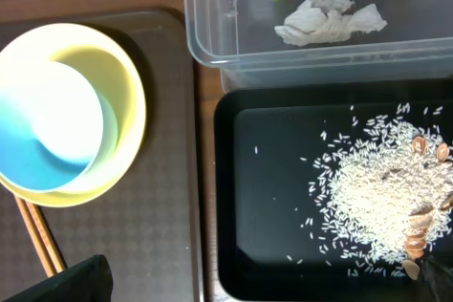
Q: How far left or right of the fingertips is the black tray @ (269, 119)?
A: 8 millimeters right.
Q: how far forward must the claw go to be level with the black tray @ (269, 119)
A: 232 millimeters.
